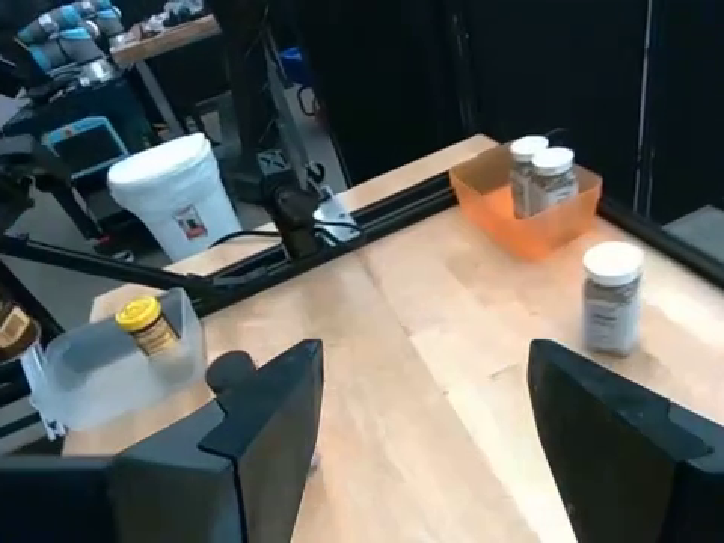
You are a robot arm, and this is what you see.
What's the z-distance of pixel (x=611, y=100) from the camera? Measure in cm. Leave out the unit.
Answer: 142.8
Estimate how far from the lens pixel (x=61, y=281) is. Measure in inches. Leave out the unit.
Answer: 107.4
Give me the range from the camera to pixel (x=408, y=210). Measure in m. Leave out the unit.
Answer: 0.742
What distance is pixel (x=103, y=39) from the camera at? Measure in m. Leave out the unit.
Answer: 2.441
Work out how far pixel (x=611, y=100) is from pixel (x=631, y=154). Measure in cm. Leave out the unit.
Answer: 22.3
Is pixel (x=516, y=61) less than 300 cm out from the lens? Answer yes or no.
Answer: Yes.
